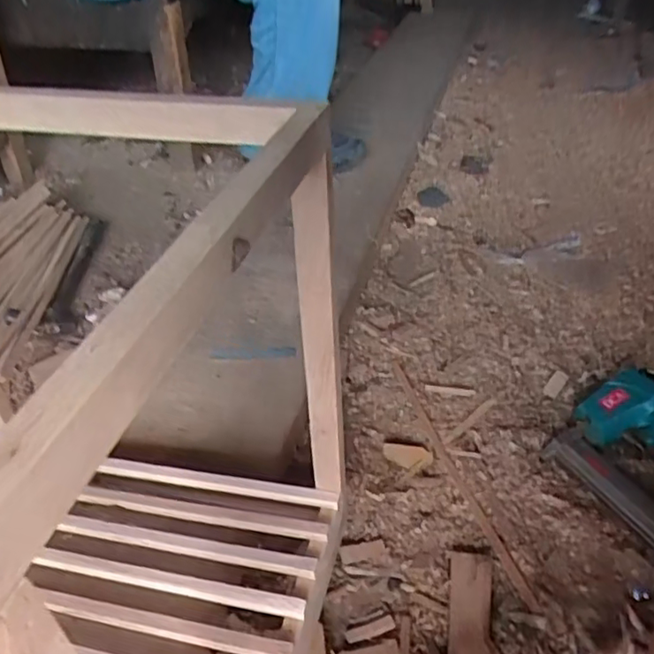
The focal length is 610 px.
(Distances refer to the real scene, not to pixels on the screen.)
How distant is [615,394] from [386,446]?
0.916 ft

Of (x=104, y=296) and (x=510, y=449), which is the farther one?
(x=104, y=296)

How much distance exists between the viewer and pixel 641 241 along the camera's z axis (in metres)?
1.082

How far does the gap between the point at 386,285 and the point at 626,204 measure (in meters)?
0.562

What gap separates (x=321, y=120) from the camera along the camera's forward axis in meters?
0.345

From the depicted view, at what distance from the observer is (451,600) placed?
1.856ft

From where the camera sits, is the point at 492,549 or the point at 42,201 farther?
the point at 42,201

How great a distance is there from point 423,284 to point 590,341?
0.269 metres

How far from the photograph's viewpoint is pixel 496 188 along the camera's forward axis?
1.268 metres

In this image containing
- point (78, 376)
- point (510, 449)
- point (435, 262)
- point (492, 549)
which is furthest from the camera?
point (435, 262)

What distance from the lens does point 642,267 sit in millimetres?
1027

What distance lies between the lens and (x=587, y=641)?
54.0 cm

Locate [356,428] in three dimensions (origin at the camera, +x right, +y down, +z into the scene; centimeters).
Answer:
(3.7, 12.5, 75.3)

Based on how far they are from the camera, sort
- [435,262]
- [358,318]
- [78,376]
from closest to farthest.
[78,376] → [358,318] → [435,262]

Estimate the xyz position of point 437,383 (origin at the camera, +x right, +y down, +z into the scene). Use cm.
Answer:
(14.9, 7.5, 81.5)

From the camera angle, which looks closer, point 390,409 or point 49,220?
point 390,409

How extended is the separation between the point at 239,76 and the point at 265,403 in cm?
124.1

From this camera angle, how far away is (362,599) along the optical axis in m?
0.590

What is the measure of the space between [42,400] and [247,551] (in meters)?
0.377

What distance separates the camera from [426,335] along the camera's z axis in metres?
0.889

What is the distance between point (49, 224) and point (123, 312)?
0.972 meters

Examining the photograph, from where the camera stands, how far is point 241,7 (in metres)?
1.289

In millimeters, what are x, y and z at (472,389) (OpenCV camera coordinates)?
(193, 83, 805)
